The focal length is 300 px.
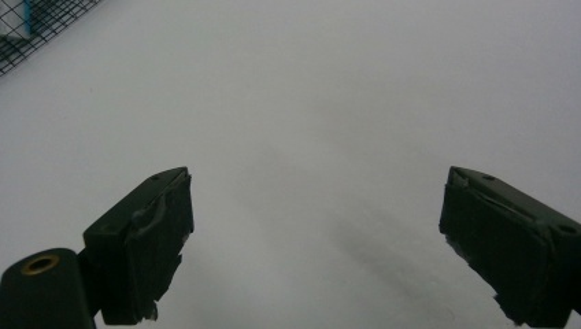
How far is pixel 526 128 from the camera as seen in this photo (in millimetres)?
165

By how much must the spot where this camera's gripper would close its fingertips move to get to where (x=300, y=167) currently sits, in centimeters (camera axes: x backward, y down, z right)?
(-6.9, -0.4, -0.2)

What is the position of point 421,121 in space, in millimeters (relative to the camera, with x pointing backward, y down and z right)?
(-180, -26, 80)

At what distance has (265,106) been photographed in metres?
0.21

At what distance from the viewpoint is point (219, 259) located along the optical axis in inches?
6.52

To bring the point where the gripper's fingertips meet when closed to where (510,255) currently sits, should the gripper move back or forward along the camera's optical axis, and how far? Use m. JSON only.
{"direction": "back", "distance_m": 0.045}

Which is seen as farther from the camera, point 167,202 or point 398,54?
point 398,54

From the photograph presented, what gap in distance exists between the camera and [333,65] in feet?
0.71

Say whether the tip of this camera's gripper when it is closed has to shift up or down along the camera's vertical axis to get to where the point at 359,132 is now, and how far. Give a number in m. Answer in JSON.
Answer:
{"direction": "up", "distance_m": 0.026}

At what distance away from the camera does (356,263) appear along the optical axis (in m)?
0.15

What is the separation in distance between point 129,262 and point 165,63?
0.23 metres

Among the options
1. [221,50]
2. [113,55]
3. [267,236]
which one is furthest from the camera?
[113,55]

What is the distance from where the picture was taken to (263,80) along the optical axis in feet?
0.73

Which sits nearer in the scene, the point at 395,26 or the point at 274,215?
the point at 274,215

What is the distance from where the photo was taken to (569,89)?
171mm

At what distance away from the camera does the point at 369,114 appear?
0.19m

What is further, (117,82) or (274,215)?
(117,82)

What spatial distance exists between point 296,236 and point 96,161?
0.16 m

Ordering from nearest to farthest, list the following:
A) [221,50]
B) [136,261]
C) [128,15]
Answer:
[136,261] < [221,50] < [128,15]

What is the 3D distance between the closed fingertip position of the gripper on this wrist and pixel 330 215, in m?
0.06

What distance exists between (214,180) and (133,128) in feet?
0.28

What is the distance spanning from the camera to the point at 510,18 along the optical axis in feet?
0.67

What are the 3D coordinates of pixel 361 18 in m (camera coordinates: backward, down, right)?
(-0.232, -0.114, 0.056)

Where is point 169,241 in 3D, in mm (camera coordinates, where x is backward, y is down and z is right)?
(-77, 20, -31)

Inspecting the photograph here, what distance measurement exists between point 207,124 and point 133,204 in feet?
0.49

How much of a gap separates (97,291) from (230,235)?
0.11 metres

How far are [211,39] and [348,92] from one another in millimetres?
134
